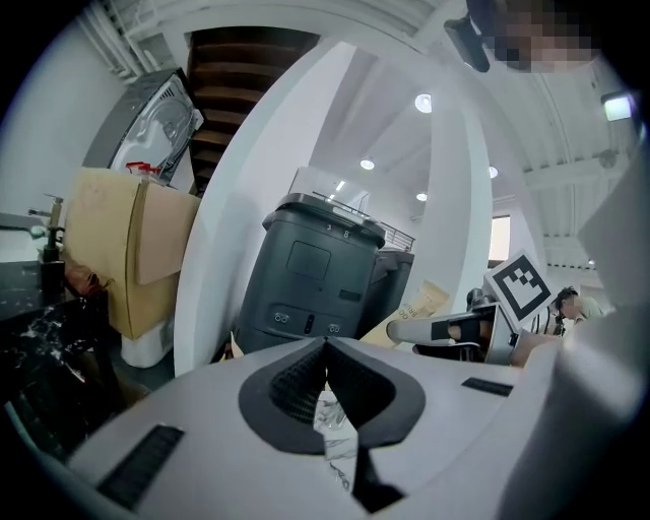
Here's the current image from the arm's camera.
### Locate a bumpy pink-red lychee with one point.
not in frame

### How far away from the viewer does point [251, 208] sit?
702 millimetres

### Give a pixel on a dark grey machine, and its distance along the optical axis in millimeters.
[320, 274], 606 millimetres

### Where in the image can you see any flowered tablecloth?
not visible

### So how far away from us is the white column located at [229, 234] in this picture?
539 millimetres

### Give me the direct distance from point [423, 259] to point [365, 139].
5537 millimetres

